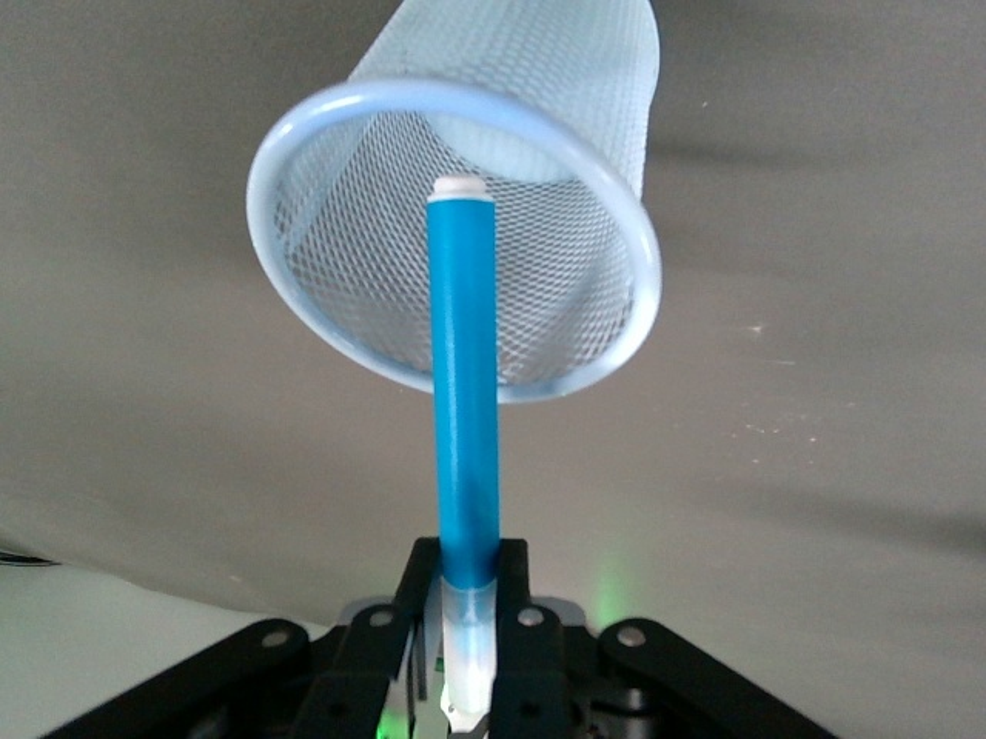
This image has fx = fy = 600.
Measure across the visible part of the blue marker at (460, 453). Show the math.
True size ≈ 1.5 cm
Endpoints: (436, 454), (498, 452)
Size in the image = sqrt((498 - 436)^2 + (454 - 452)^2) = 62 px
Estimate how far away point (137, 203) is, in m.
0.276
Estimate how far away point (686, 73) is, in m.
0.182
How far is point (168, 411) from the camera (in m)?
0.433
